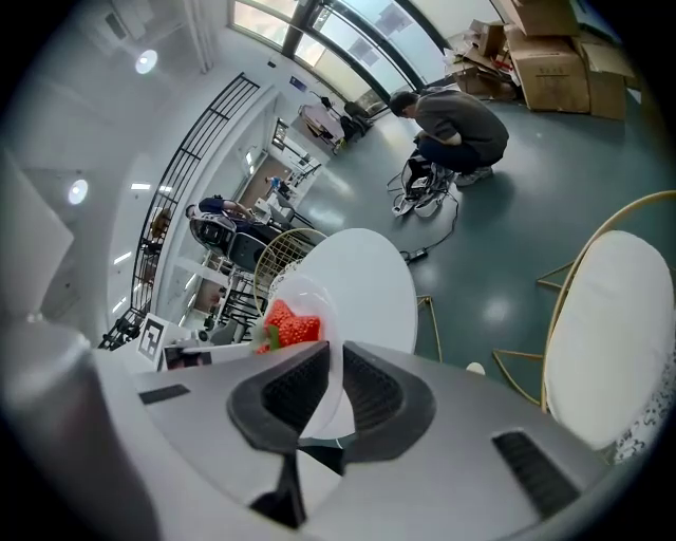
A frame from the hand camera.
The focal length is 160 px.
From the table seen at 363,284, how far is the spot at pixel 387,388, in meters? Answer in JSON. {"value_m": 0.242}
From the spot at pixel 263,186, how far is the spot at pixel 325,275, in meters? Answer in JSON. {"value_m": 6.581}
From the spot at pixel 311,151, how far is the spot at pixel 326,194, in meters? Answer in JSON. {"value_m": 2.733}
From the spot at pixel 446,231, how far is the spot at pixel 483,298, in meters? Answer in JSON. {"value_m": 0.452}
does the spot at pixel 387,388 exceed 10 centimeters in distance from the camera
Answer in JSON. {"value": false}
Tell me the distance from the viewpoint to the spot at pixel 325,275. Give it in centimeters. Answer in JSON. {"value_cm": 42.0}
